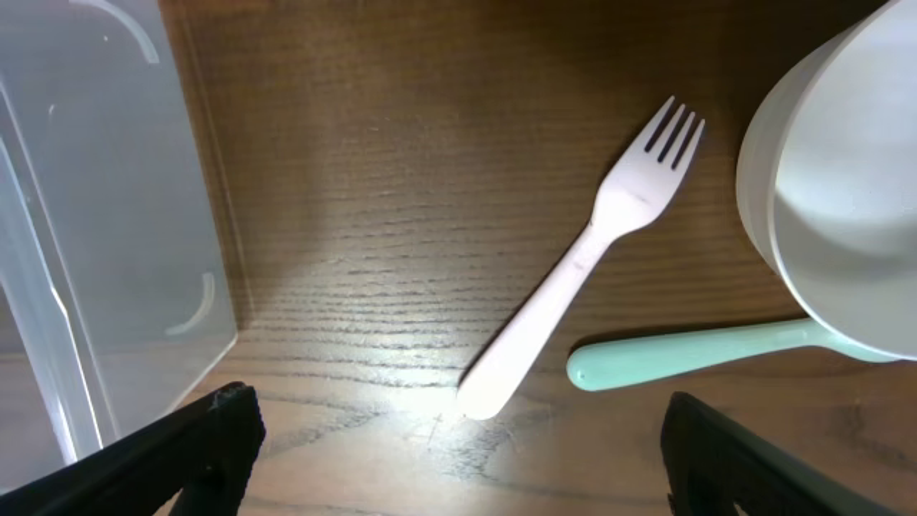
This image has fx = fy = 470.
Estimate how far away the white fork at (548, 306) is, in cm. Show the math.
Real span ≈ 16.2 cm
Edge pixels: (467, 415), (695, 112)
Span in pixels = √((695 − 467)² + (415 − 112)²) = 379 px
Depth = focal length × real span ÷ span in pixels = 470 × 16.2 ÷ 379 = 20.1 cm
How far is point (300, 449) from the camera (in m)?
0.235
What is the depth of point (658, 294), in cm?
19.9
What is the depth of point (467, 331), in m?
0.211
